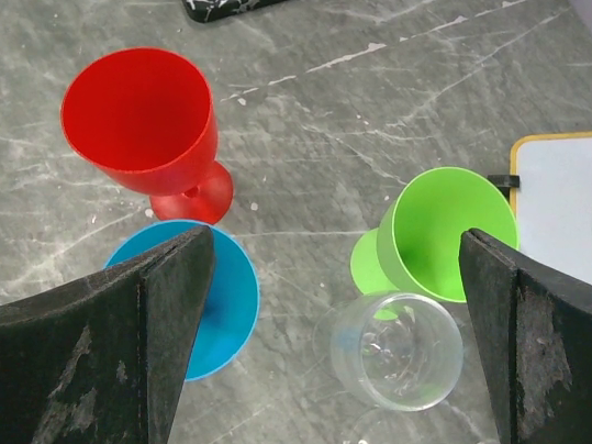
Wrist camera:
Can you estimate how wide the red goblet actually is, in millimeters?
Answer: I'd estimate 81 millimeters.
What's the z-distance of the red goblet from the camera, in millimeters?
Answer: 303 millimeters from the camera.
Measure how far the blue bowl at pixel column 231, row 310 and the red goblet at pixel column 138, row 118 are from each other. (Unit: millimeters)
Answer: Around 149 millimeters.
